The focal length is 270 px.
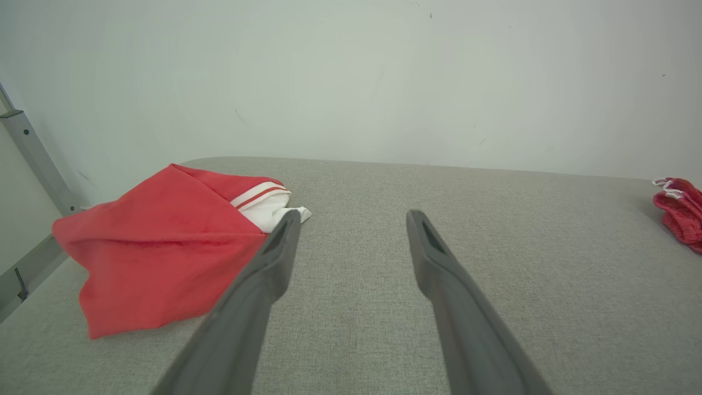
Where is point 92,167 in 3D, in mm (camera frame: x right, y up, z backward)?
(-637, 56, -644)

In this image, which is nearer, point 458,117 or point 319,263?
point 319,263

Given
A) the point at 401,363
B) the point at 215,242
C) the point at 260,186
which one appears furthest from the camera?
the point at 260,186

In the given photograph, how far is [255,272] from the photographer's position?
74 mm

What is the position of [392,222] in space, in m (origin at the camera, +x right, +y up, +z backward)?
(0.053, -0.039, -0.319)

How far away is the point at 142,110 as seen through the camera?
57.3cm

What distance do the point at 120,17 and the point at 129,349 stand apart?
1.939 ft

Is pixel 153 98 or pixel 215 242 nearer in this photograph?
pixel 215 242

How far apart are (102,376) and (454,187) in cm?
42.5

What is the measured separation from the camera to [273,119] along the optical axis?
59.0 centimetres

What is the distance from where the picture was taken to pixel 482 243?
29.7cm

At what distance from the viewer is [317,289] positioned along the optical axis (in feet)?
0.790

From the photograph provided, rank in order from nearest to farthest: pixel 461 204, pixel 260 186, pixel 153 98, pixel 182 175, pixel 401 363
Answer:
pixel 401 363
pixel 182 175
pixel 260 186
pixel 461 204
pixel 153 98

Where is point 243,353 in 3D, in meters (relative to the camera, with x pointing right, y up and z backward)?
(-0.024, -0.038, -0.060)

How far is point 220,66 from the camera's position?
1.745 ft

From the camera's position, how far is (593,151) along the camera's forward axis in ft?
2.102

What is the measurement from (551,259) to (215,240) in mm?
339

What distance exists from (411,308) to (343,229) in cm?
11.1

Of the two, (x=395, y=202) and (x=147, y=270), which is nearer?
(x=147, y=270)

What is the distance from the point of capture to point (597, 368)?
200 mm

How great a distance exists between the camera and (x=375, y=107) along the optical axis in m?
0.580

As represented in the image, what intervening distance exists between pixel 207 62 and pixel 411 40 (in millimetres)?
404

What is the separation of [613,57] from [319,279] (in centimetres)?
74.1
